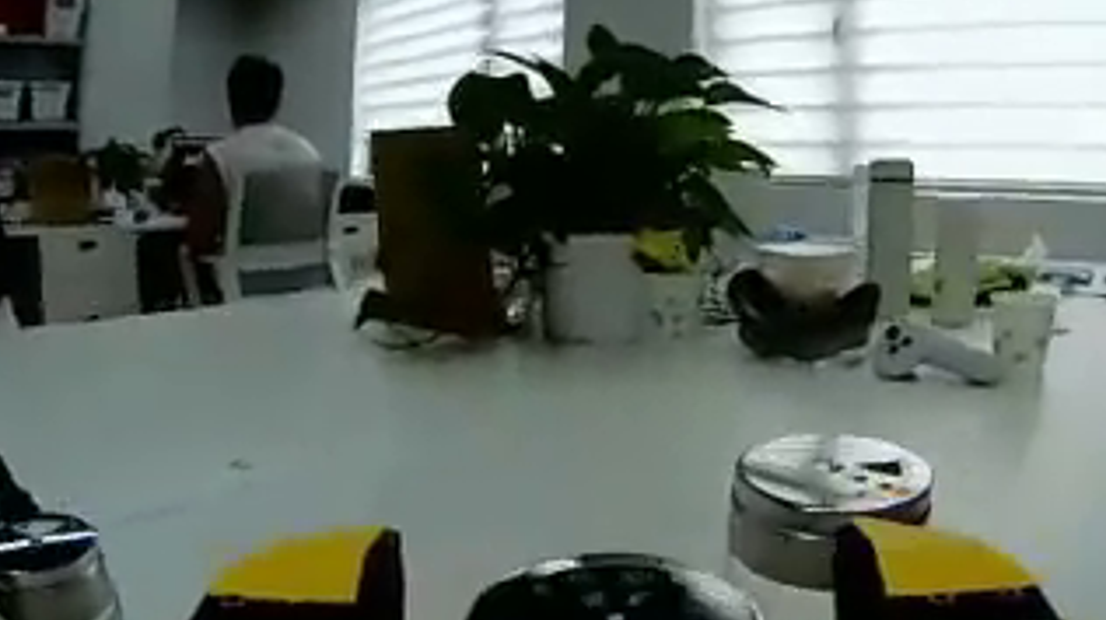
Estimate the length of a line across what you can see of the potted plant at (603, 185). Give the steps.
True span ≈ 31.5 cm
Opposite edges: (480, 221), (749, 144)
Span in the image = √((749 − 480)² + (221 − 144)²) = 280 px
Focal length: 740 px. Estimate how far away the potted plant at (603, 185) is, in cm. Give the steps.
Depth = focal length × true span ÷ span in the image = 740 × 31.5 ÷ 280 = 83.2 cm
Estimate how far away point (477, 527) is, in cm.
37.6
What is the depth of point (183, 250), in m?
2.312
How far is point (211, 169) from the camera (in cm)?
225.1
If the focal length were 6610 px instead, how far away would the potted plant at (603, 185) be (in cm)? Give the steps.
Depth = focal length × true span ÷ span in the image = 6610 × 31.5 ÷ 280 = 743.6 cm
